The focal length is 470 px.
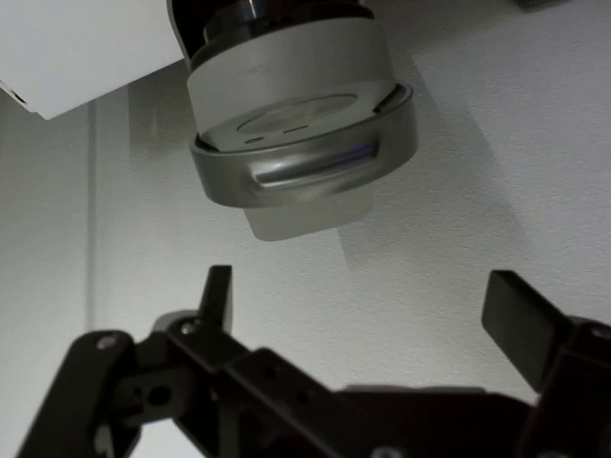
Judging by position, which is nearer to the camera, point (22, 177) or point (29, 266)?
point (29, 266)

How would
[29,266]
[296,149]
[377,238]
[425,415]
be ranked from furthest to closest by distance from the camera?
[29,266], [377,238], [296,149], [425,415]

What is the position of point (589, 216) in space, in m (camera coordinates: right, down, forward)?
(0.342, -0.015, 0.588)

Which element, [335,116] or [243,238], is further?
[243,238]

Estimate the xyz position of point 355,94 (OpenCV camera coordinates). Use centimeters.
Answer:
(2.3, -6.2, 21.5)

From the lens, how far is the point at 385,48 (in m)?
0.21

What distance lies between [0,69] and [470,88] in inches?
25.66

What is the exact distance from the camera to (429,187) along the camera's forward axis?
26.40 inches

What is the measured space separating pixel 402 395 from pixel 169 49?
59.6 centimetres

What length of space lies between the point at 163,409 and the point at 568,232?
591mm

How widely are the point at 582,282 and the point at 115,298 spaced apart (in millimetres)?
649

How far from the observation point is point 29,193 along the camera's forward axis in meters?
0.92

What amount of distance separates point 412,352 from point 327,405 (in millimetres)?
516

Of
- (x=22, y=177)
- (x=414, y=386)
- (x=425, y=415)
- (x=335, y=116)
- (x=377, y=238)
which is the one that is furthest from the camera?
(x=22, y=177)

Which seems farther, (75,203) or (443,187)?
(75,203)

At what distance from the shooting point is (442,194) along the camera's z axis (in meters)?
0.66

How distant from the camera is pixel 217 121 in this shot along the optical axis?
0.20m

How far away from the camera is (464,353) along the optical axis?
55.2 cm

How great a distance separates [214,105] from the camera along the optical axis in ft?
0.67

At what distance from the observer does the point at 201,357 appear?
102 millimetres

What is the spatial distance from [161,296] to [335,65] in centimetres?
59.0

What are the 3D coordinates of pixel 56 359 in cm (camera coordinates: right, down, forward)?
(-39.2, 20.5, 71.4)

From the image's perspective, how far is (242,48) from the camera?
0.19m
